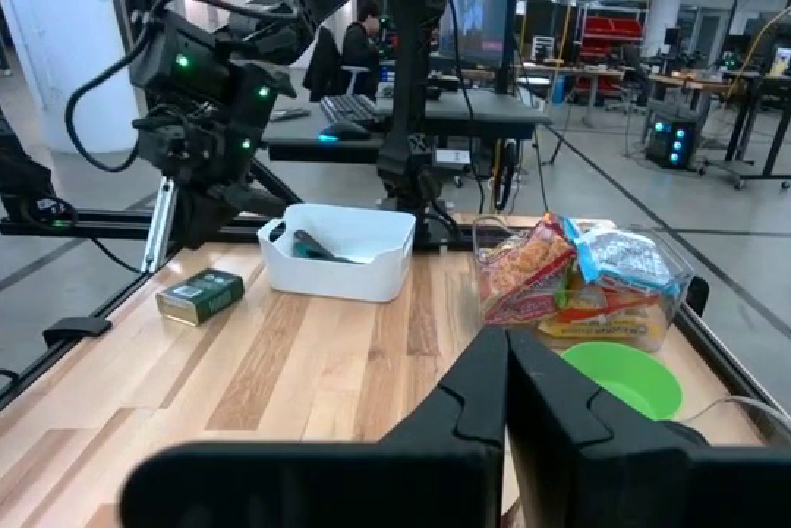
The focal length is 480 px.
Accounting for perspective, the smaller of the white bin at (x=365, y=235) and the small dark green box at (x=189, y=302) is the small dark green box.
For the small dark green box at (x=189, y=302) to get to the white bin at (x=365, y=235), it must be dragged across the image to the right.
